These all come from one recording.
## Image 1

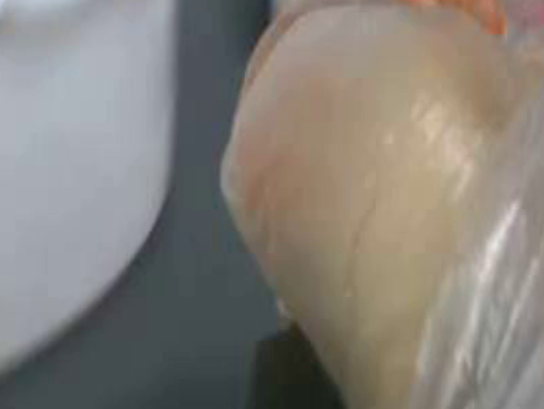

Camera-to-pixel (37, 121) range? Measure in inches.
7.6 inches
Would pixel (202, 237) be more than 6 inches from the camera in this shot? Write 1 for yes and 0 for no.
1
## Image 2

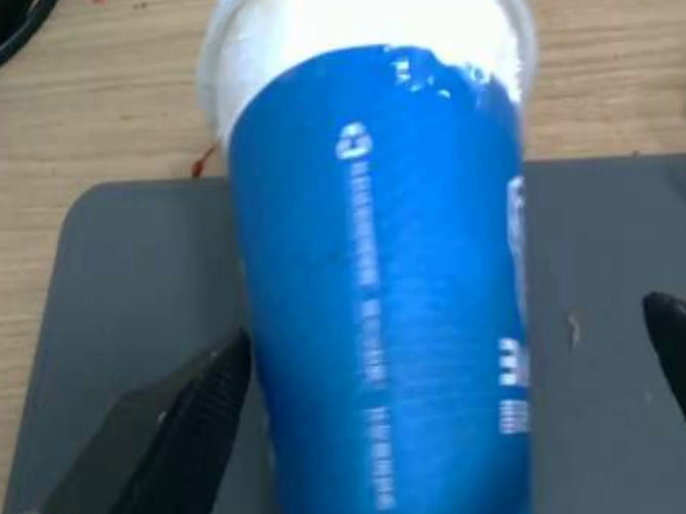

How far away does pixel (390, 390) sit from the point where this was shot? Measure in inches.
3.8 inches
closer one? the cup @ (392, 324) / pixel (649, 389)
The cup @ (392, 324)
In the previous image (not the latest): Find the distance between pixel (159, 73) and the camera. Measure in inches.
9.4 inches
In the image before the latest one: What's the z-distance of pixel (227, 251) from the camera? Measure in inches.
10.3 inches
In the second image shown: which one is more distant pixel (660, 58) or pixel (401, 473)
Pixel (660, 58)
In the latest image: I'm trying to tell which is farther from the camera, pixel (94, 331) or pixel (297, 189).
Pixel (94, 331)
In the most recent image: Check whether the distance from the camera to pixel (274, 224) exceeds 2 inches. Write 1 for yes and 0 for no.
1
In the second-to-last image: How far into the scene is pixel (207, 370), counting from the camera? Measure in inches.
8.7 inches
